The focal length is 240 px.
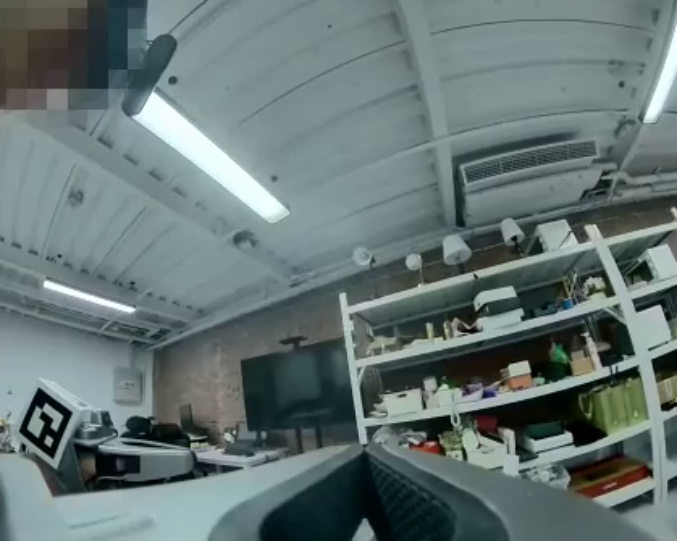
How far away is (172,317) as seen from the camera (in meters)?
3.40

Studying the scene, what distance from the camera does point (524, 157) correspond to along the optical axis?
1532 millimetres

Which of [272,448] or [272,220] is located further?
[272,448]

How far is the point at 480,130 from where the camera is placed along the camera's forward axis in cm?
139.6

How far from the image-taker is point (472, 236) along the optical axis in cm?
221.2

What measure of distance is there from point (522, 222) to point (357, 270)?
1718 millimetres

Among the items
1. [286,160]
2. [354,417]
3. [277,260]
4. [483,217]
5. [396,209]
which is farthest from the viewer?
[277,260]

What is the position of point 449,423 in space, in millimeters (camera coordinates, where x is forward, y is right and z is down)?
(1573, 886, 1207)

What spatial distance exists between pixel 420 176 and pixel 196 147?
5.511ft

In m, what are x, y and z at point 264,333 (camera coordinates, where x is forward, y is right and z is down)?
(2.939, -0.937, 0.757)

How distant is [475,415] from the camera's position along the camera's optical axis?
1.27 meters

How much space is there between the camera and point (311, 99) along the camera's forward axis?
4.706 ft

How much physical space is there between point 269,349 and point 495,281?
248.5 cm

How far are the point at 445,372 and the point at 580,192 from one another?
2.12m

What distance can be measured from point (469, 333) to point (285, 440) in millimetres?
2132

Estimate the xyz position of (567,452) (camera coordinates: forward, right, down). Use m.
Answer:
(0.761, 1.279, 0.958)

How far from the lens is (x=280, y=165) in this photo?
1842mm

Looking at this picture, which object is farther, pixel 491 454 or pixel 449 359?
pixel 449 359

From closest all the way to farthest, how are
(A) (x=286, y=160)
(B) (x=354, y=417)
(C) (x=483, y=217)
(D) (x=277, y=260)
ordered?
(B) (x=354, y=417), (A) (x=286, y=160), (C) (x=483, y=217), (D) (x=277, y=260)

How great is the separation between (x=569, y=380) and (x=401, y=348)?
3.683 ft

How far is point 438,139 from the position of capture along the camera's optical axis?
149.3 centimetres

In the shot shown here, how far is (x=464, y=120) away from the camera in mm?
1579
